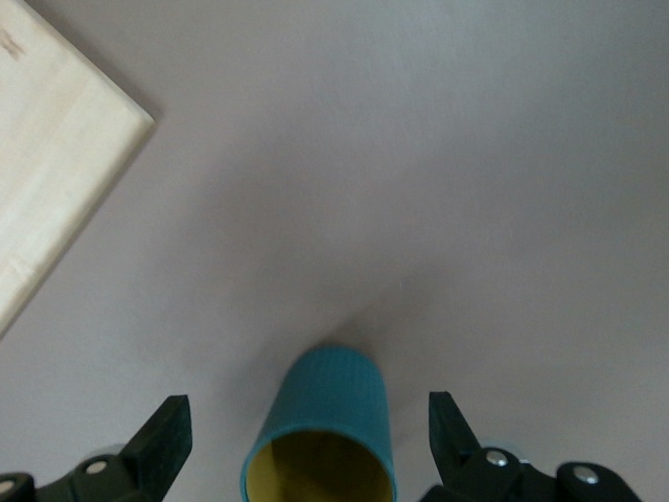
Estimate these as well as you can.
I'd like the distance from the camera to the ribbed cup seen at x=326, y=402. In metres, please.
roughly 0.223 meters
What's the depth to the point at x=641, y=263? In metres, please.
roughly 0.261 meters
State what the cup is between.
The two black gripper fingers
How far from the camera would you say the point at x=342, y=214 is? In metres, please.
roughly 0.272 meters
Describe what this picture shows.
A blue cup with a yellow inside sits between the black fingers of a gripper on a plain grey surface, with the corner of a pale wooden board at the upper left.
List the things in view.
Cup, wooden board, gripper fingers, grey surface
